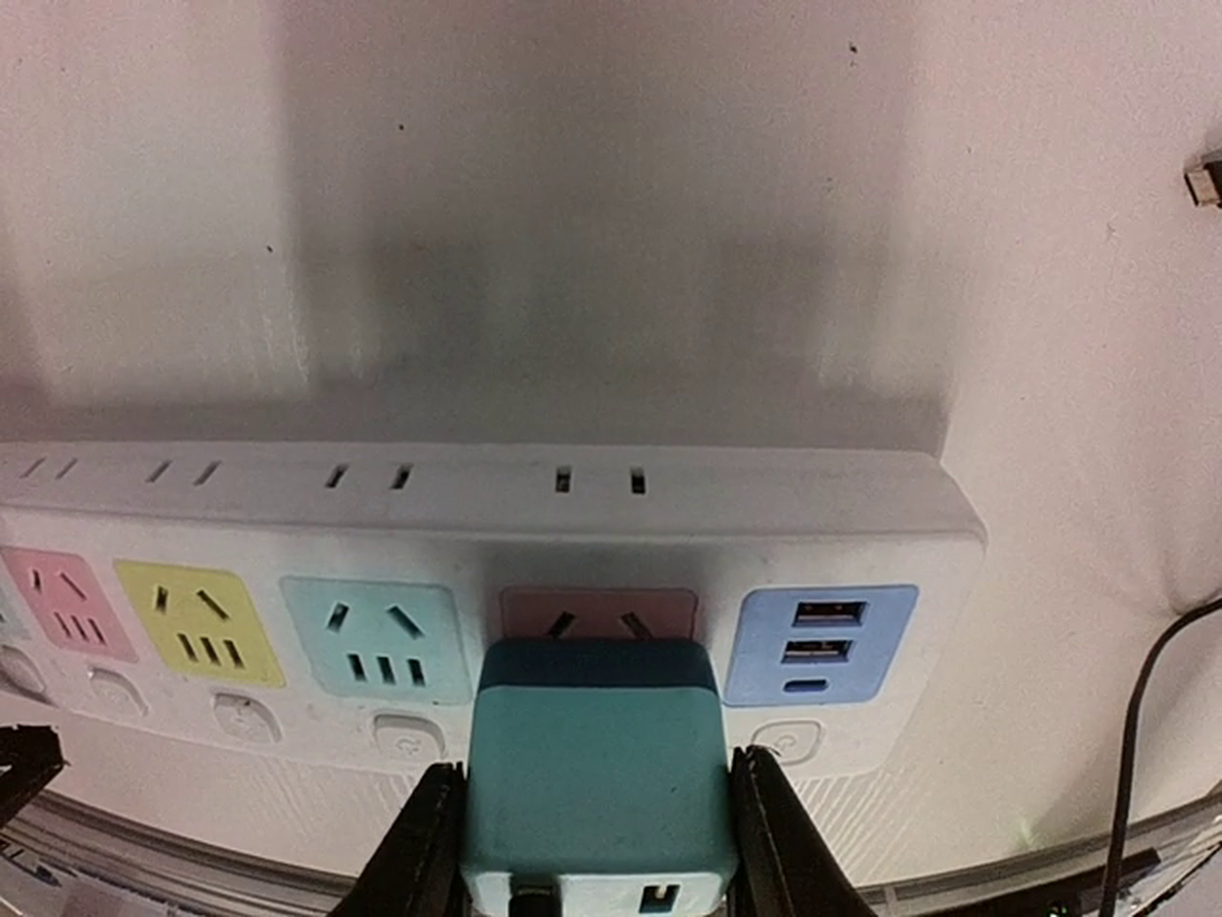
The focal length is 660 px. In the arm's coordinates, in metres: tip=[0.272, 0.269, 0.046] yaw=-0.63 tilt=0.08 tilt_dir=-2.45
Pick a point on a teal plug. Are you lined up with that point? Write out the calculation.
Teal plug: at (600, 778)
Spot straight below the gripper: (593, 794)
Offset right in the image ≈ 0.001 m
Offset up in the image ≈ 0.008 m
Image right, in the arm's axes = (cos(yaw), sin(yaw)) = (cos(-0.63), sin(-0.63)) = (0.808, -0.589)
Image up, in the arm's axes = (-sin(yaw), cos(yaw)) = (0.589, 0.808)
Move = offset right * image right + offset up * image up = 0.001 * (0.808, -0.589) + 0.008 * (0.589, 0.808) = (0.006, 0.006) m
New position = tip + move = (0.272, 0.269) + (0.006, 0.006) = (0.278, 0.275) m
Distance to move = sqrt(0.006^2 + 0.006^2) = 0.008 m
Lined up (within 0.02 m)? 0.008 < 0.02, so yes
